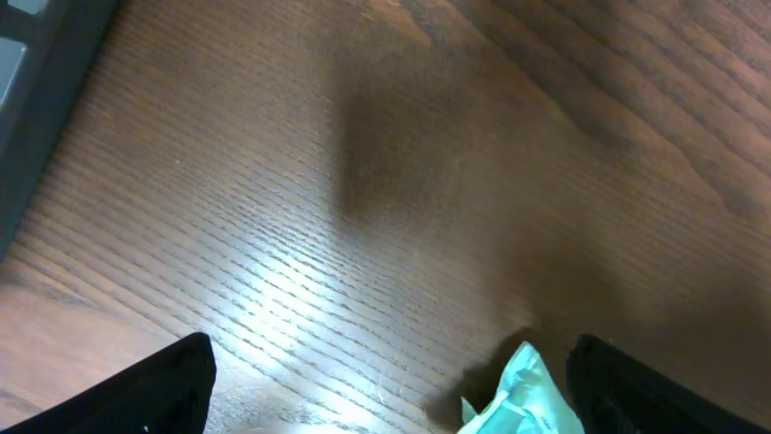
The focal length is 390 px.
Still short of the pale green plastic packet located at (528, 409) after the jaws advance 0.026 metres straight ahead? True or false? True
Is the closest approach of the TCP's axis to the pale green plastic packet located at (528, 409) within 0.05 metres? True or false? False
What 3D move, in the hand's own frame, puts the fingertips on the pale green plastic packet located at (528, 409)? 0.066 metres to the right / 0.089 metres down / 0.054 metres forward
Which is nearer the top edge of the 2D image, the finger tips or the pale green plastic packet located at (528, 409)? The finger tips
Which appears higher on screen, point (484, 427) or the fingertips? The fingertips
